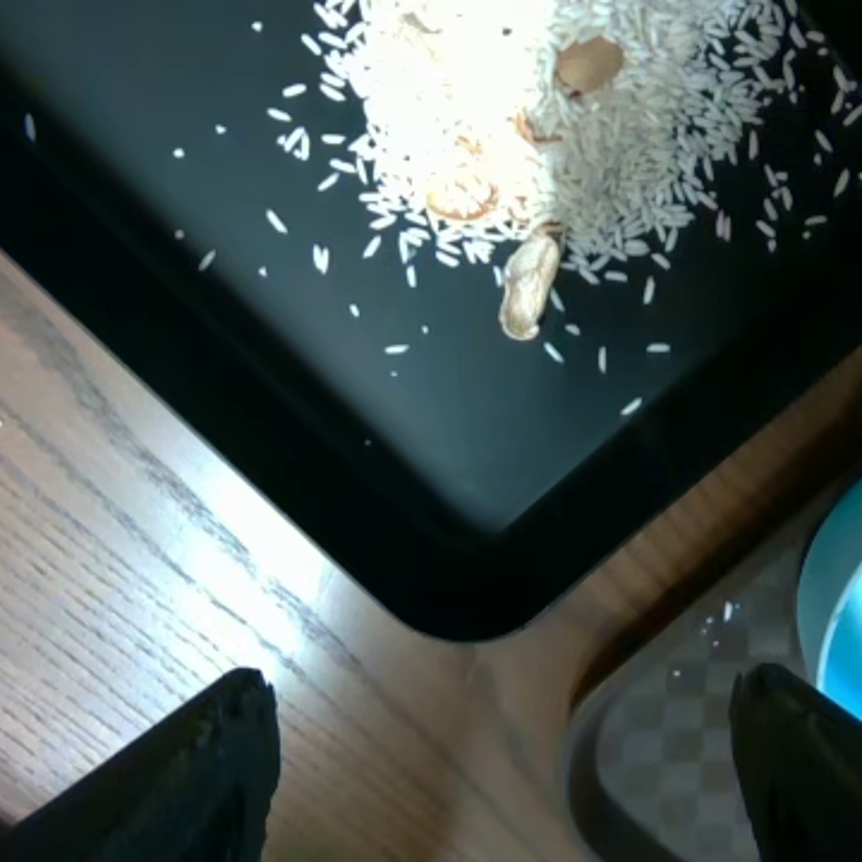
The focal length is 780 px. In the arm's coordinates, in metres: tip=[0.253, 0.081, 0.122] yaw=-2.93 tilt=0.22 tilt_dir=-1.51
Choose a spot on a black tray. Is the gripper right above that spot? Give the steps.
Black tray: pixel (463, 470)
Going straight down, the gripper lands at: (481, 440)
Error right in the image ≈ -0.005 m
Error up in the image ≈ -0.010 m
Image right, in the arm's axes = (cos(yaw), sin(yaw)) = (cos(-2.93), sin(-2.93)) = (-0.978, -0.210)
Image up, in the arm's axes = (-sin(yaw), cos(yaw)) = (0.210, -0.978)
Move = error right × image right + error up × image up = -0.005 × (-0.978, -0.210) + (-0.010) × (0.210, -0.978) = (0.003, 0.011) m
Target = tip + move = (0.253, 0.081) + (0.003, 0.011) = (0.256, 0.092) m
Length of the move = √(0.003² + 0.011²) = 0.011 m
Lined up (within 0.02 m)? 0.011 < 0.02, so yes
